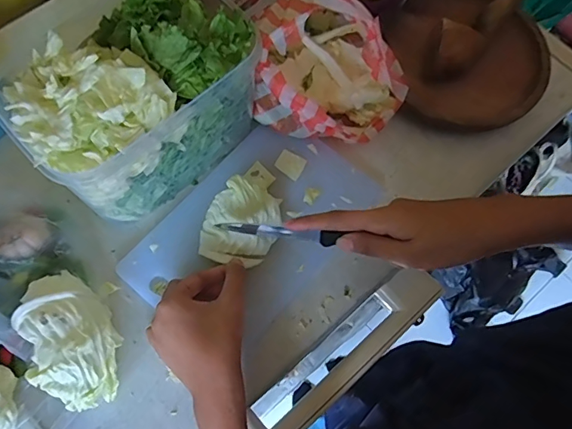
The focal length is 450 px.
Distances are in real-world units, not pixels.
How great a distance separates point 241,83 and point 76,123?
140 mm

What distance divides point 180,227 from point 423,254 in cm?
23.1

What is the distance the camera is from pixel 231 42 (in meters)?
0.38

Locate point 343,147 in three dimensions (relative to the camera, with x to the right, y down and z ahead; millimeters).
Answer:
(61, -70, 486)

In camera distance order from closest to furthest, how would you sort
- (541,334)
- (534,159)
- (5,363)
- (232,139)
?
(541,334)
(5,363)
(232,139)
(534,159)

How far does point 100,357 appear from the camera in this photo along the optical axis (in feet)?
1.22

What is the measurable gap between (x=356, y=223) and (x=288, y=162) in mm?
137

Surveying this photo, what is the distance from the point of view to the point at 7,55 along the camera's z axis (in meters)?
0.53

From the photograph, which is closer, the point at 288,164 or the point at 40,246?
the point at 40,246

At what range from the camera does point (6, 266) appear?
1.262 ft

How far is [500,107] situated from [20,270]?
507 mm

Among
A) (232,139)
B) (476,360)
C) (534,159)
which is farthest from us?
(534,159)

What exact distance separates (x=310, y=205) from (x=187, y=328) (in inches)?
7.02

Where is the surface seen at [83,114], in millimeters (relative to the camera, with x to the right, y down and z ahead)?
(-150, -74, 337)

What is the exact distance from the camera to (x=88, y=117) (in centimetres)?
33.5

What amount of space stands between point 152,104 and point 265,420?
1.08 meters

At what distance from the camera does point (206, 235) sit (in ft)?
1.39

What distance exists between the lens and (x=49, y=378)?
35.0 cm

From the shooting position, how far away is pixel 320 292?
43.3cm

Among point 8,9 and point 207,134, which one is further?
point 8,9

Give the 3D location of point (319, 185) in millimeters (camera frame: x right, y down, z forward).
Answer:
(34, -29, 469)

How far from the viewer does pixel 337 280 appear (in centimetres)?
43.7

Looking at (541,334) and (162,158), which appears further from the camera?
(162,158)
